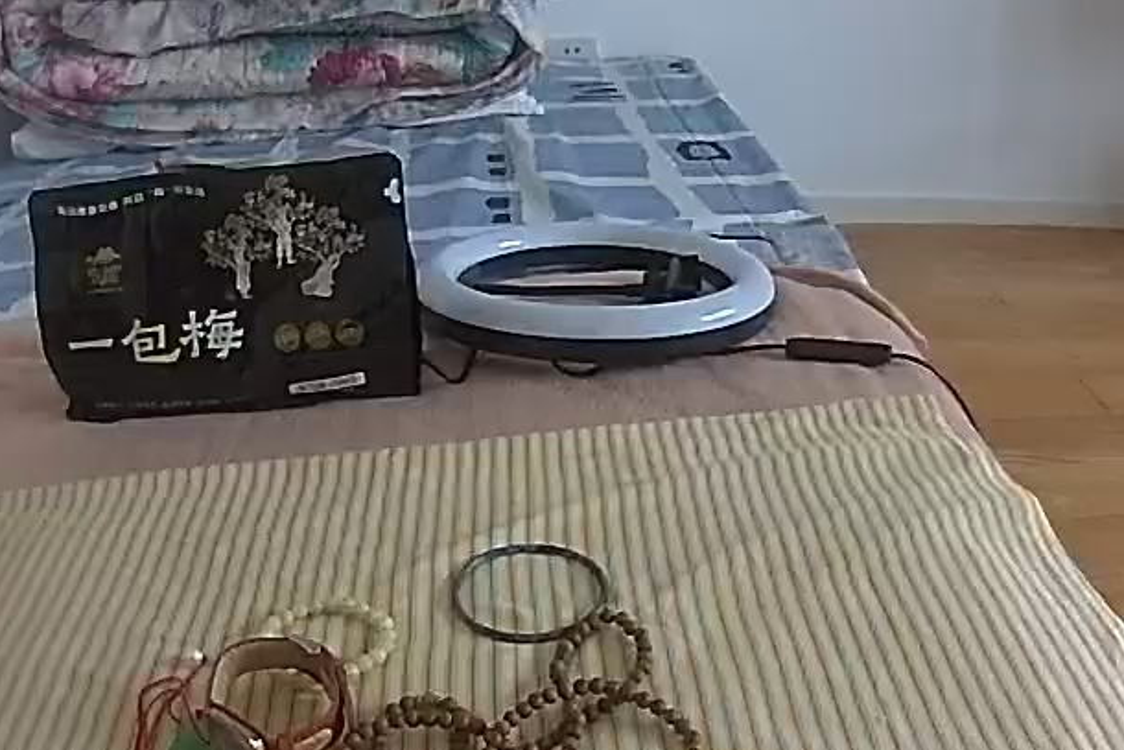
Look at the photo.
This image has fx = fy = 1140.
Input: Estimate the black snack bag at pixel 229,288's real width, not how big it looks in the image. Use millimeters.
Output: The width across the black snack bag at pixel 229,288 works out to 153 millimeters.
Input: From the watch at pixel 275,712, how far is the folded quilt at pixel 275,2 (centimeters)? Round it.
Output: Going straight from the watch at pixel 275,712 to the folded quilt at pixel 275,2 covers 111 centimeters.
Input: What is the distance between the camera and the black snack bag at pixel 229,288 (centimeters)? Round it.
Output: The z-distance from the camera to the black snack bag at pixel 229,288 is 66 centimeters.
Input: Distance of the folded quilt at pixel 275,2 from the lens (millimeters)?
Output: Seen from the camera, the folded quilt at pixel 275,2 lies at a depth of 1303 millimeters.
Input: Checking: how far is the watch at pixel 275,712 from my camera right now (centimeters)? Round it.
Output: The watch at pixel 275,712 appears at a camera distance of 45 centimeters.
